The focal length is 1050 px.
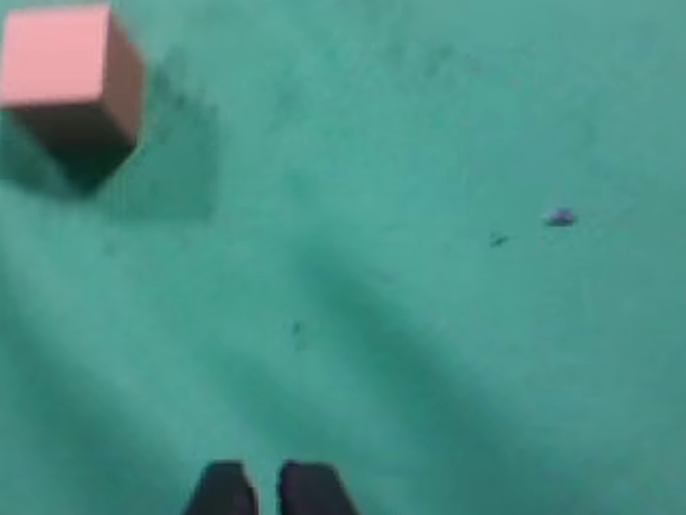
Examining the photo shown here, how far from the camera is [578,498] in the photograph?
0.250 metres

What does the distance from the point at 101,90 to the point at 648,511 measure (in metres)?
0.170

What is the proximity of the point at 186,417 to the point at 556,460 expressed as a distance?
9.3cm

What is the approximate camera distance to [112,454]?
0.271 meters

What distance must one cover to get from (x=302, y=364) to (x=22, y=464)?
0.261 feet

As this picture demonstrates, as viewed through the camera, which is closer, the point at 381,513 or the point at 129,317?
the point at 381,513

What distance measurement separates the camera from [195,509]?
102mm

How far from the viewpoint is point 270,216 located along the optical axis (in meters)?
0.286

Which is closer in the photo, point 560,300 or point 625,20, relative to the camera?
point 560,300

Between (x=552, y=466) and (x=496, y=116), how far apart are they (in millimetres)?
93

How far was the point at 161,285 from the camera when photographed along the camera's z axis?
0.935 ft

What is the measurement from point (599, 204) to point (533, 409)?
5.6 centimetres

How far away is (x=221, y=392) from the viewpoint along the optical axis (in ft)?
0.893

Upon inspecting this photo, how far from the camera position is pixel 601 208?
272mm

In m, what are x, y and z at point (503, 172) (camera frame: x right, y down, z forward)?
(0.042, -0.023, 0.279)

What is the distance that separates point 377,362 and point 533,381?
0.038 metres

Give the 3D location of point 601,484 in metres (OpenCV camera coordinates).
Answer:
(0.060, 0.053, 0.250)

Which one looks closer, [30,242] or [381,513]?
[381,513]

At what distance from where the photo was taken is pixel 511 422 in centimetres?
25.8

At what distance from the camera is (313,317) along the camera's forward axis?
27.5cm

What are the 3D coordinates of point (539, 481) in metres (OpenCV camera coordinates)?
(0.046, 0.053, 0.252)
